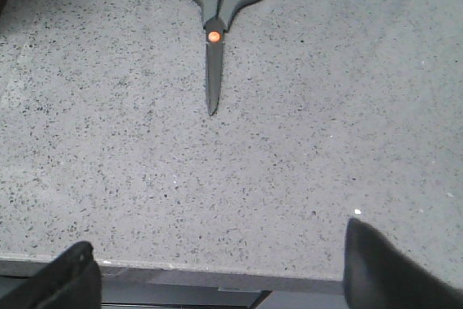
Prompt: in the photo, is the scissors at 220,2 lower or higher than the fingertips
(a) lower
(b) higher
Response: (b) higher

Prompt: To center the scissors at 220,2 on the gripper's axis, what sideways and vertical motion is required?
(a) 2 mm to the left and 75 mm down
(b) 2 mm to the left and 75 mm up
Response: (b) 2 mm to the left and 75 mm up

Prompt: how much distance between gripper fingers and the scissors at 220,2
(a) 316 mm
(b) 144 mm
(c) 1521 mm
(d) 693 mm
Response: (a) 316 mm

